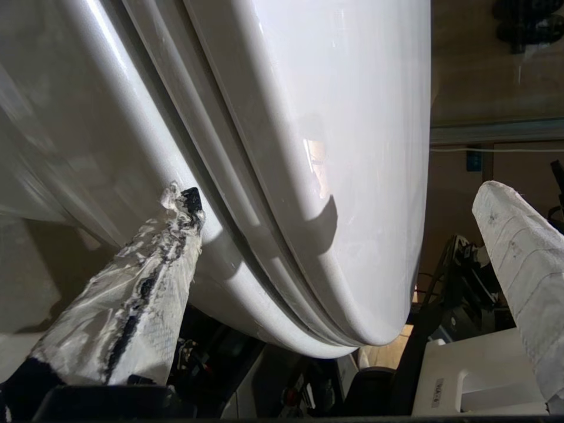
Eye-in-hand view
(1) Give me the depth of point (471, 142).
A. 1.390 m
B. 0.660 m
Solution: A.
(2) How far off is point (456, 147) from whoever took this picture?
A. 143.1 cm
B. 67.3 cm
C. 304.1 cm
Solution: A.
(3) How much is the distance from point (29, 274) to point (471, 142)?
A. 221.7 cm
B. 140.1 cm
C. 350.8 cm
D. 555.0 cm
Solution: B.
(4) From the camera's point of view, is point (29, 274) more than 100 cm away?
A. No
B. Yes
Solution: A.
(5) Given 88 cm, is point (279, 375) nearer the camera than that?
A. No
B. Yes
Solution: B.
